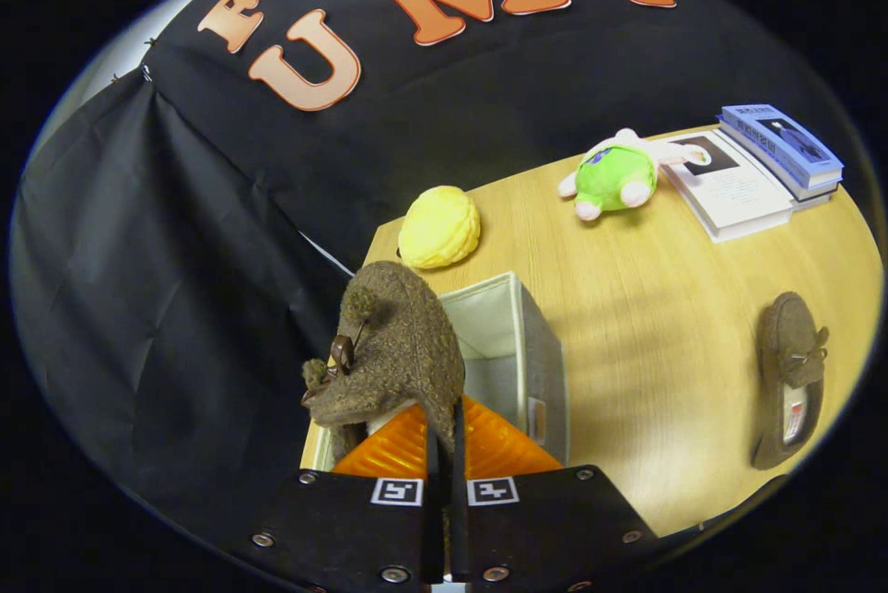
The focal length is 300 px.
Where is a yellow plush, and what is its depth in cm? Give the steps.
Position in the image: (440, 227)
Edge pixels: (402, 227), (479, 227)
Span in pixels = 479 - 402 = 77 px
True span ~ 13.7 cm
Distance from the camera = focal length * true span / span in pixels = 300 * 13.7 / 77 = 53.4 cm
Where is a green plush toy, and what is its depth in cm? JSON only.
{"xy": [612, 181], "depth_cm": 35.4}
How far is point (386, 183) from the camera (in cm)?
80.3
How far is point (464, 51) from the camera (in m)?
0.465
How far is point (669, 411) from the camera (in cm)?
22.1
